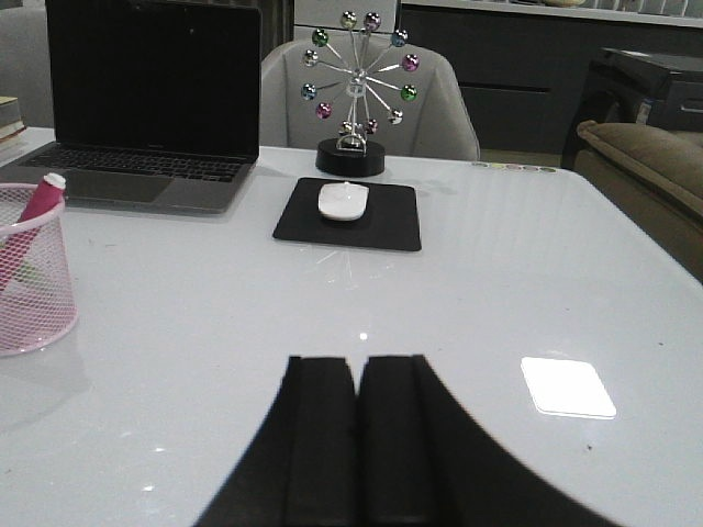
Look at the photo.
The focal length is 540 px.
What's the range from the camera to the surface at (602, 425)? In inches, please. A rough figure will do.
Answer: 14
Estimate how far from the lens the surface at (55, 139) is. In inches, please. A rough figure will do.
Answer: 33
Can you tell if the surface at (623, 63) is closer to the camera than the surface at (127, 360)? Reply YES or NO.
Answer: NO
Does the camera see the surface at (491, 338) at a greater distance than the surface at (32, 489)? Reply YES or NO.
Answer: YES
Distance, the surface at (55, 139) to the surface at (602, 425)? In inches, please. A rough figure will do.
Answer: 33
I'd like to know the distance between the surface at (249, 54) and the surface at (623, 63). In inches, please. A rough figure will do.
Answer: 64
Tell me the distance from the viewpoint to the surface at (249, 54). In inches, please. A rough figure will do.
Answer: 30
